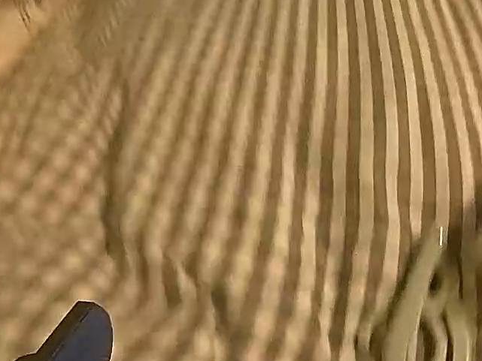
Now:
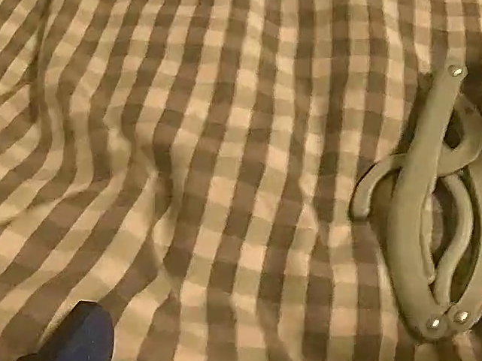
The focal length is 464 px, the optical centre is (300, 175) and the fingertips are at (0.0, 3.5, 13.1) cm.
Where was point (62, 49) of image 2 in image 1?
[132, 200]
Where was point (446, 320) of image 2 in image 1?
out of view
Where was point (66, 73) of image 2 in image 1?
[137, 221]
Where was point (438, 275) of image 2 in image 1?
out of view
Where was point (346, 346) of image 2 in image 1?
out of view
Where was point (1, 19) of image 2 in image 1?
[74, 161]
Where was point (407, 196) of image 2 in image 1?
[397, 331]
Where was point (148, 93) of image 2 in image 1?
[204, 244]
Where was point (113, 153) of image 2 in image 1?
[182, 290]
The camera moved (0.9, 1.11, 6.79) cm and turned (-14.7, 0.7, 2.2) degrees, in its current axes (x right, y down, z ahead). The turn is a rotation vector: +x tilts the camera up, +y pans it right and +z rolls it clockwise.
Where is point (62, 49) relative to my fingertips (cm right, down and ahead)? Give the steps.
Same point in image 1: (132, 200)
Lens distortion: too large to triangulate
Estimated depth: about 20.0 cm
Right of the camera: about -11.7 cm
Down from the camera: about -6.2 cm
Offset = (right, down, depth) - fingertips = (-11.7, -6.2, 20.0) - (0.0, 3.5, 13.1) = (-11.7, -9.7, 6.9) cm
Between the fingers? no
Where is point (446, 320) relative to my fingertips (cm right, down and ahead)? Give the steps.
Same point in image 1: out of view, so can't triangulate
Estimated depth: about 16.7 cm
Right of the camera: about 5.6 cm
Down from the camera: about 5.6 cm
Offset = (right, down, depth) - fingertips = (5.6, 5.6, 16.7) - (0.0, 3.5, 13.1) = (5.6, 2.1, 3.6) cm
Between the fingers? no
